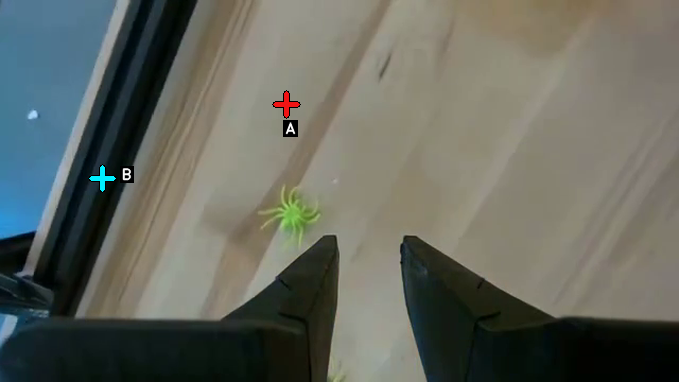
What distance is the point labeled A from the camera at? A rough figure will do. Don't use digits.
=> seven inches
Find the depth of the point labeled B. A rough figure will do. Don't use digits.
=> seven inches
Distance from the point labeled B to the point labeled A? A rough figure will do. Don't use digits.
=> four inches
